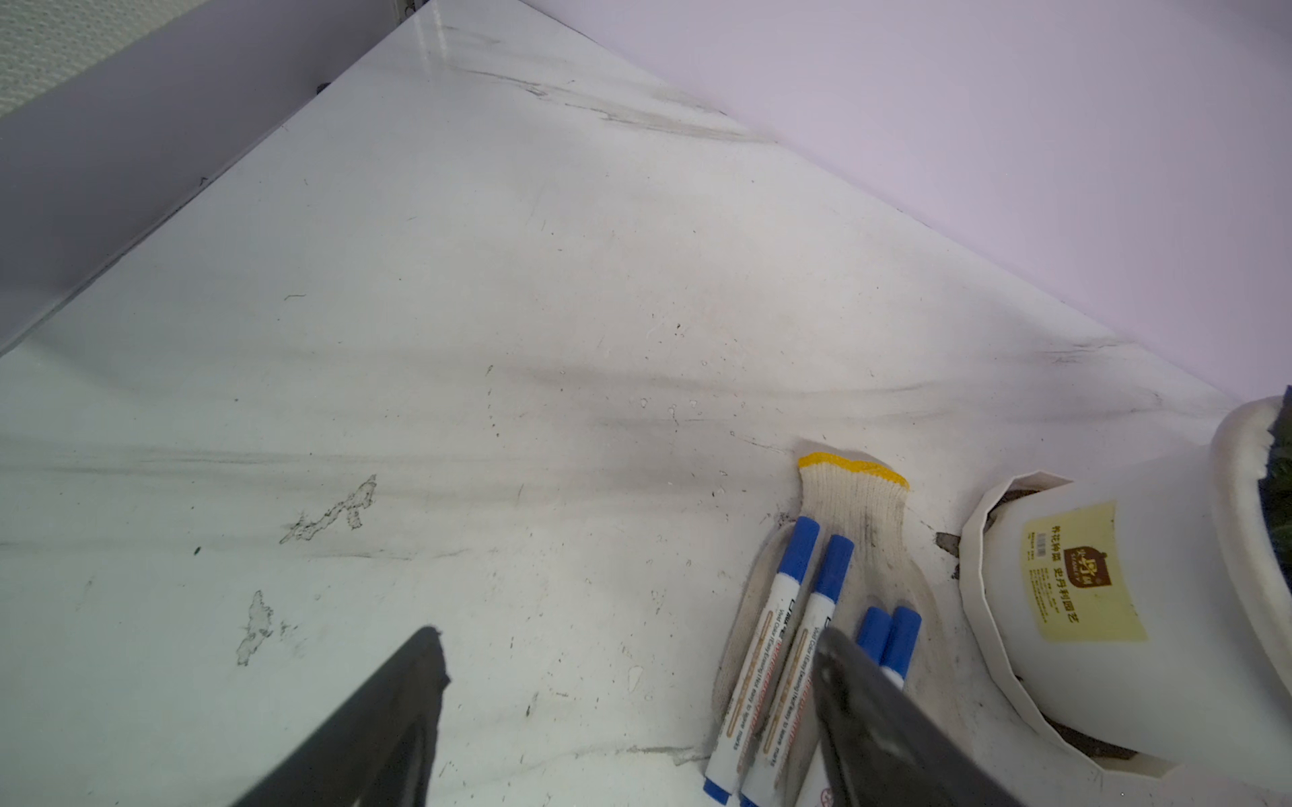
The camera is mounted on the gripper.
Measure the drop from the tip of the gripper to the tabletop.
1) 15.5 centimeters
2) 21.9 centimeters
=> 1) 15.5 centimeters
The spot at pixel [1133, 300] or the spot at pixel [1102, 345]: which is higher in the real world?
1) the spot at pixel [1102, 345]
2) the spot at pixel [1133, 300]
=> 2) the spot at pixel [1133, 300]
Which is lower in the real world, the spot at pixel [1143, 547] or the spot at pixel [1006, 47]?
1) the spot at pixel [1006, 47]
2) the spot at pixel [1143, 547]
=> 2) the spot at pixel [1143, 547]
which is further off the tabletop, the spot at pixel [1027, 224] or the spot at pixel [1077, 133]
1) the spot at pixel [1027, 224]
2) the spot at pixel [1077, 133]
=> 2) the spot at pixel [1077, 133]
